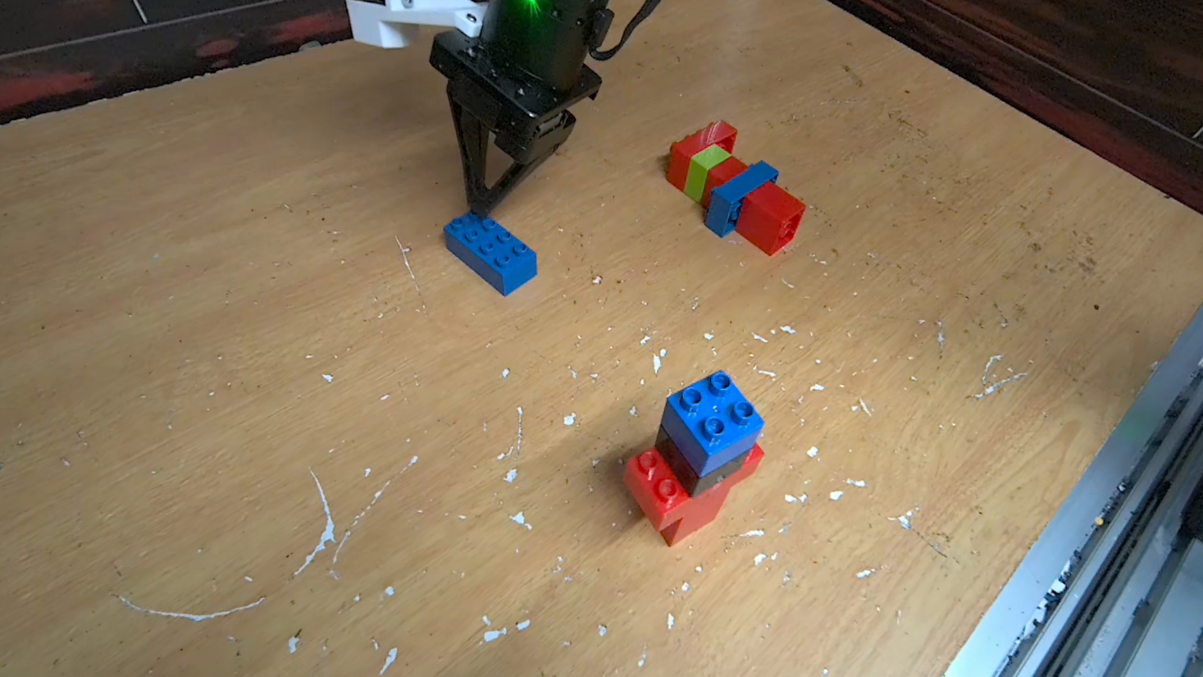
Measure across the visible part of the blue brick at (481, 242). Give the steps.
Physical size ~ 6.8 cm
Edge pixels: (454, 219), (528, 282)
Apparent size = sqrt((528 - 454)**2 + (282 - 219)**2) = 97 px
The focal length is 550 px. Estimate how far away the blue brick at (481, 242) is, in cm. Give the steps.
Distance from the camera = focal length * physical size / apparent size = 550 * 6.8 / 97 = 38.6 cm
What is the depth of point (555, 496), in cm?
31.3
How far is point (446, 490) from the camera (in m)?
0.307
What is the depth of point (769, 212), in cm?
42.4
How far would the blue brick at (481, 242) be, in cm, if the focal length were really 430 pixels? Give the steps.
Distance from the camera = focal length * physical size / apparent size = 430 * 6.8 / 97 = 30.1 cm
